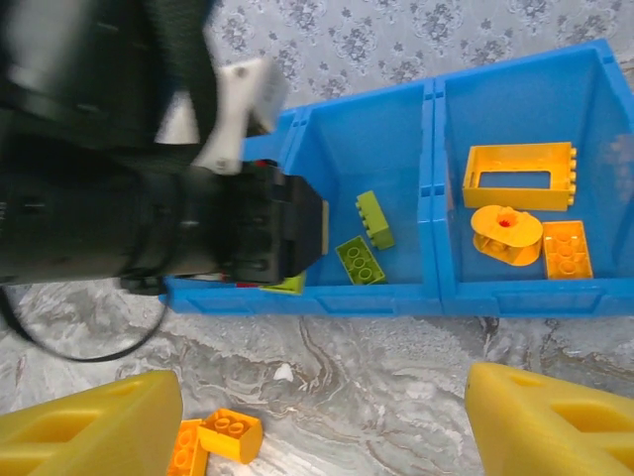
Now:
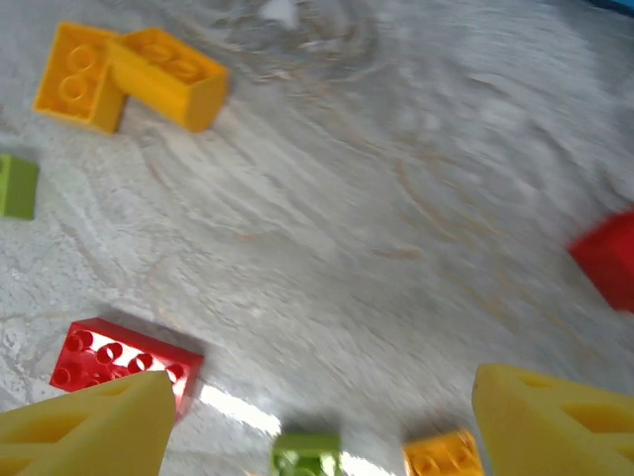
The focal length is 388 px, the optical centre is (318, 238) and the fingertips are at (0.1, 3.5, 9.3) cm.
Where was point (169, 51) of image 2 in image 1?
[228, 419]
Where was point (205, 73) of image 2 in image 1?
[248, 425]
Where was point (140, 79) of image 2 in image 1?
[214, 442]
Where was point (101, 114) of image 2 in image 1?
[196, 469]
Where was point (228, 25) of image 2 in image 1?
[258, 390]
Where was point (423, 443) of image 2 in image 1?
out of view
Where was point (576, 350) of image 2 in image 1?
out of view
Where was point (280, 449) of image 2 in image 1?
out of view
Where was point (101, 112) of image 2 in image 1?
[197, 467]
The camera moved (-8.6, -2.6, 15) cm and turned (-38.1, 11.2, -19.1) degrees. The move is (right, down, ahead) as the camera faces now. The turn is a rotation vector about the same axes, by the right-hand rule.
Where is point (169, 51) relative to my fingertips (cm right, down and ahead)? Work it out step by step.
In image 1: (228, 419)
Lens distortion: too large to triangulate
Depth: about 19.2 cm
Right of the camera = (x - centre x) * depth / focal length = (169 - 318) * 19.2 / 388 = -7.4 cm
Down from the camera = (y - centre y) * depth / focal length = (51 - 238) * 19.2 / 388 = -9.3 cm
From the fingertips = (right, down, depth) - fingertips = (-7.4, -9.3, 19.2) - (0.1, 3.5, 9.3) = (-7.5, -12.8, 9.9) cm
If I closed now, would that point be between the fingertips? no
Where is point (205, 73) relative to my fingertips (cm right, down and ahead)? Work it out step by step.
In image 1: (248, 425)
Lens distortion: small
With the camera's turn undone = (248, 425) rotated by (38.1, -11.2, 19.1) degrees = (157, 113)
Disparity in x = 157 - 205 = -48 px
Pixels from centre = 157 - 318 = -161 px
Depth = (focal length * move right - pixels from centre * move ahead) / disparity = (388 * (-8.6) - (-161) * 15) / (-48) = (-3336.8 - (-2415)) / (-48) = -921.8 / (-48) = 19.2 cm
Right of the camera = (x - centre x) * depth / focal length = (205 - 318) * 19.2 / 388 = -5.6 cm
Down from the camera = (y - centre y) * depth / focal length = (73 - 238) * 19.2 / 388 = -8.2 cm
From the fingertips = (right, down, depth) - fingertips = (-5.6, -8.2, 19.2) - (0.1, 3.5, 9.3) = (-5.7, -11.7, 9.9) cm
If I closed now, would that point be between the fingertips? no
